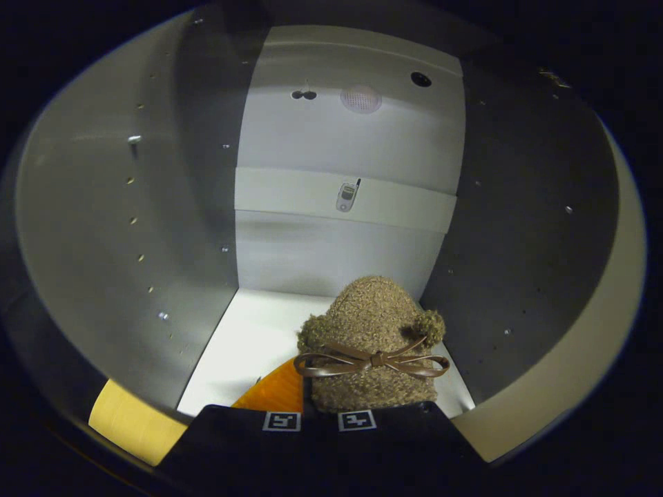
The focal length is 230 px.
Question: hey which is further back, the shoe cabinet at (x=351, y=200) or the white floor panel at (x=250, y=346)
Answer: the shoe cabinet

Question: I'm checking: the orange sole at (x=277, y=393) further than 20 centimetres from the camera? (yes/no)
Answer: no

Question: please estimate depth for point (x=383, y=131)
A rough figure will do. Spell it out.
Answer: twenty-eight centimetres

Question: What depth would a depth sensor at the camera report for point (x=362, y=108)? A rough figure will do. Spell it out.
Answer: twenty-six centimetres

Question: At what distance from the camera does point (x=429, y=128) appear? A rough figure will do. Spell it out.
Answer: twenty-seven centimetres

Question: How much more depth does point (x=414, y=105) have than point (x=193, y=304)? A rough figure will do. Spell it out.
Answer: five centimetres

